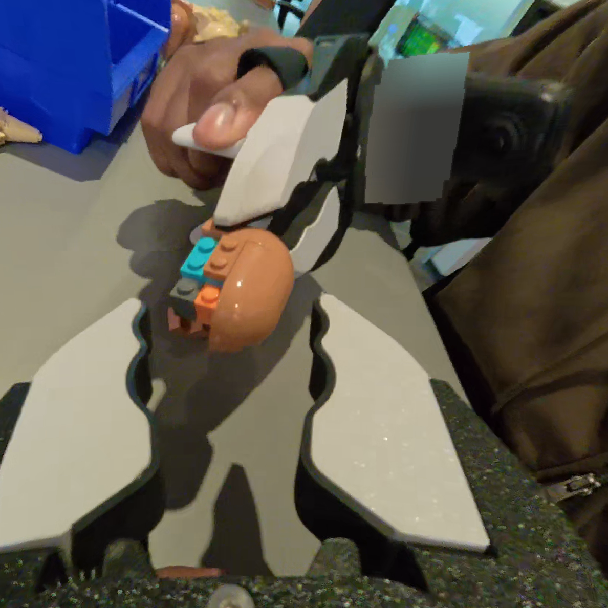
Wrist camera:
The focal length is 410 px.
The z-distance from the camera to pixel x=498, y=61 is 39.4 cm.
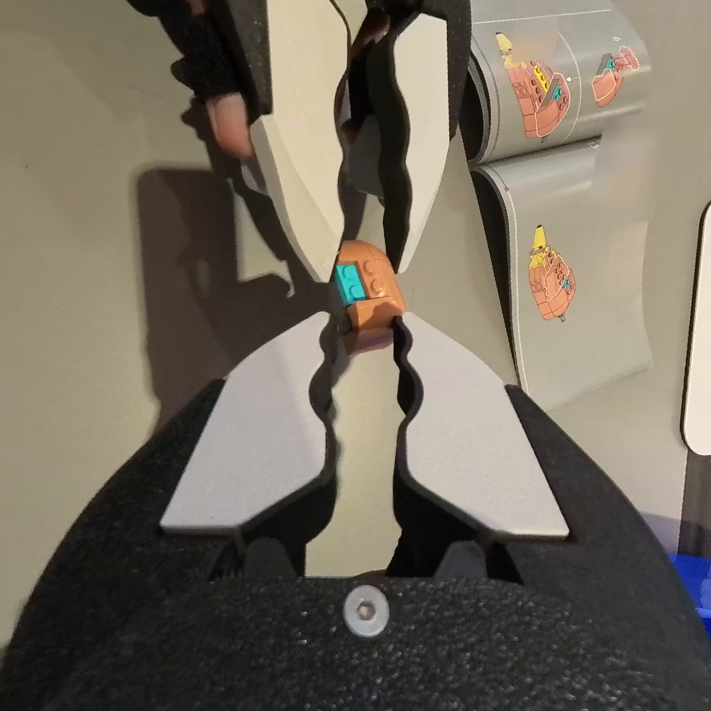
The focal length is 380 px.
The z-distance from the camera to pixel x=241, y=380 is 9.6 cm.
